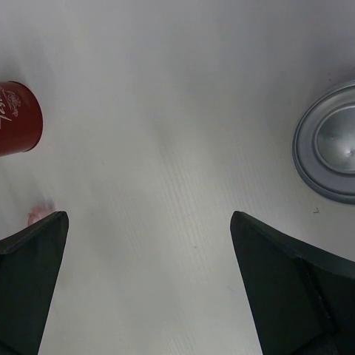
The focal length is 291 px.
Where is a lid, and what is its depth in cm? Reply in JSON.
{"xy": [348, 141], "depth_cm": 21.9}
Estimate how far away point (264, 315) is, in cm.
10.7
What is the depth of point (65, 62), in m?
0.307
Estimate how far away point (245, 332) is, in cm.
30.3
